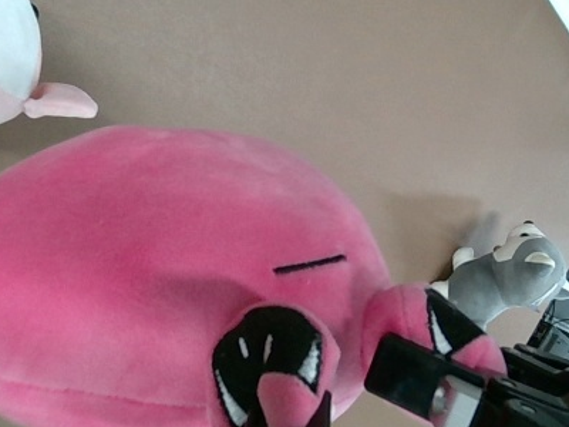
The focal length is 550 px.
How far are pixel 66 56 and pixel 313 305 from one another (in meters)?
0.376

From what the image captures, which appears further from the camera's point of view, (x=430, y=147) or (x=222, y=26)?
(x=430, y=147)

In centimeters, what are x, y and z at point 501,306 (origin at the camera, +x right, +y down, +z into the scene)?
(32.0, 13.8, 78.7)

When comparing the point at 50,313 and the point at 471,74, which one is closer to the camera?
the point at 50,313

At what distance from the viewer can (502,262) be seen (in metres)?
0.780

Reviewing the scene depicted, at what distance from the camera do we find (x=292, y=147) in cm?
62.8

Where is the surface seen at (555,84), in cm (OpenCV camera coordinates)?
(44.2, -21.0, 87.3)

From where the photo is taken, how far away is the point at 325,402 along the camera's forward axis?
0.484 feet

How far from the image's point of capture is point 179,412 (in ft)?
0.593

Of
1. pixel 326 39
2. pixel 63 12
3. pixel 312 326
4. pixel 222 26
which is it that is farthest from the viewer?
pixel 326 39

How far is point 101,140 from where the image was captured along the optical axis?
219 mm

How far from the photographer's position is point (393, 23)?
651mm

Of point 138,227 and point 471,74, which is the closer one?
point 138,227

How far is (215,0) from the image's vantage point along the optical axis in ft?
1.733

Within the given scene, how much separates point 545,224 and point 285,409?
39.01 inches

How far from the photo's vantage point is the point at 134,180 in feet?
0.683

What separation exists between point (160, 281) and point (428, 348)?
0.310 ft

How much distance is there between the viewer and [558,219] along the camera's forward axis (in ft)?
3.336

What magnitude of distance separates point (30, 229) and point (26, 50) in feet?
0.534

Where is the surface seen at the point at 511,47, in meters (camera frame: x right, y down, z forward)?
(0.329, -0.240, 0.782)

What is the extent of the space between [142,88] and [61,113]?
172 mm

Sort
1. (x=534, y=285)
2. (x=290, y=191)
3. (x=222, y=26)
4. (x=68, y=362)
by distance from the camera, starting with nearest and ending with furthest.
(x=68, y=362) → (x=290, y=191) → (x=222, y=26) → (x=534, y=285)

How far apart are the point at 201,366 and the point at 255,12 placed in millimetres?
447
